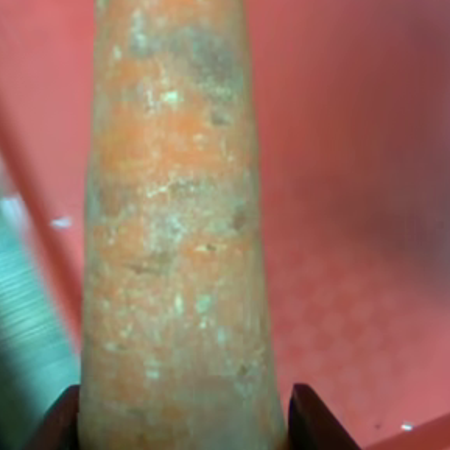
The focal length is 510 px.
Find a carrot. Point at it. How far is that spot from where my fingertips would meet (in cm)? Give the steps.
Where the fingertips would meet: at (189, 413), depth ≈ 9.5 cm
Carrot: at (184, 449), depth ≈ 7.2 cm
Ahead = object depth - fingertip depth = 7.2 - 9.5 = -2.3 cm
Right of the fingertips ≈ 0.0 cm
Down from the fingertips ≈ -0.3 cm
Distance = √(ahead² + right² + down²) = √((-2.3)² + 0.0² + (-0.3)²) = 2.3 cm
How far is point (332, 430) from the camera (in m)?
0.074
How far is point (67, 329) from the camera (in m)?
0.268
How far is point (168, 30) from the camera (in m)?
0.085
